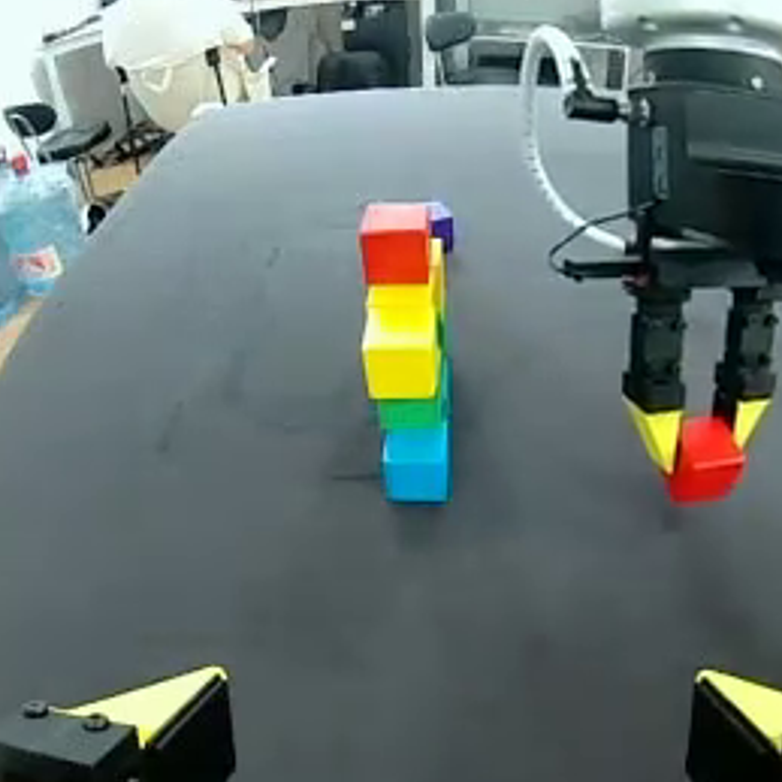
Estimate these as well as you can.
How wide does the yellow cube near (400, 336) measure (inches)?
Approx. 1.3 inches.
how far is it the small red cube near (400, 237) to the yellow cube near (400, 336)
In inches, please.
Approx. 1.9 inches.
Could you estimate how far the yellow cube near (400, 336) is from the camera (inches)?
Approx. 10.9 inches.
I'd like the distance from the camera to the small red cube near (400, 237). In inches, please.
Approx. 11.0 inches.
